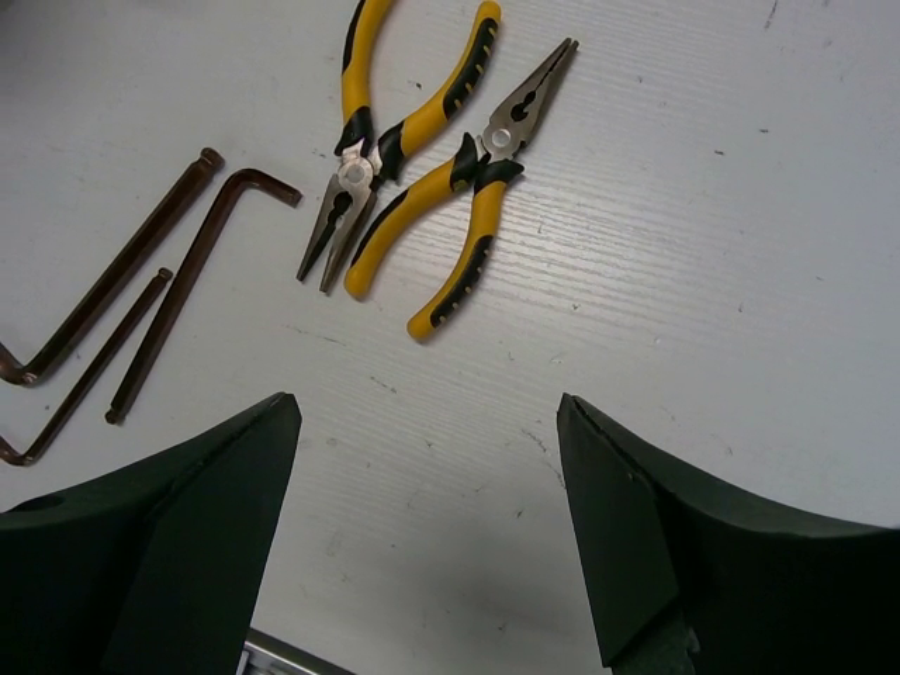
Question: If your gaze crosses the photo side to side and lands on the pliers at (370, 162) later than the hex key at (198, 175), which edge is it heading toward, left or right?
Answer: Right.

Question: If I flick the hex key at (198, 175) sideways toward whichever left-or-right border of the image is closest, does it go right or left?
Answer: Left.

